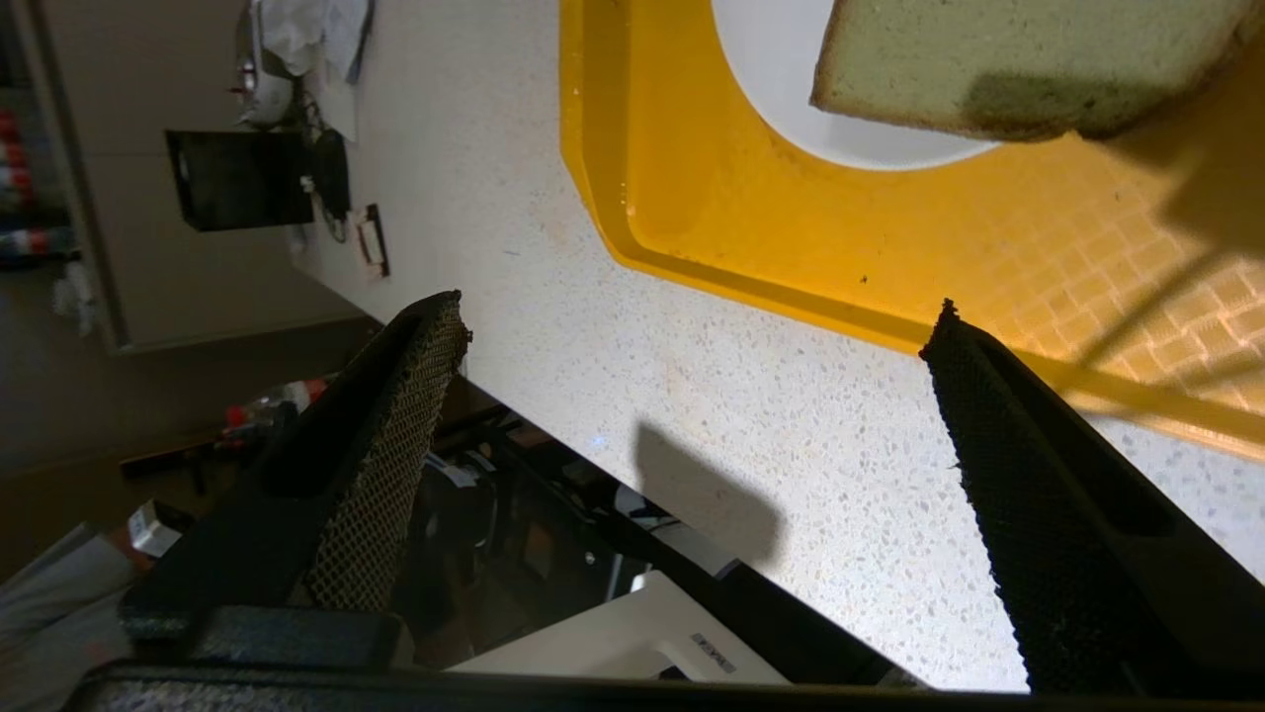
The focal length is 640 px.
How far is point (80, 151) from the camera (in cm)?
175.5
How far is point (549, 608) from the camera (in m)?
0.651
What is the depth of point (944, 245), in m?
0.268
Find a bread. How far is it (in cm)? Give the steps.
Position in the image: (1018, 59)
Edges: (815, 71), (1217, 71)
Apparent size = 1217 - 815 = 402 px
Actual size: about 13.0 cm
Distance = focal length * actual size / apparent size = 640 * 13.0 / 402 = 20.7 cm
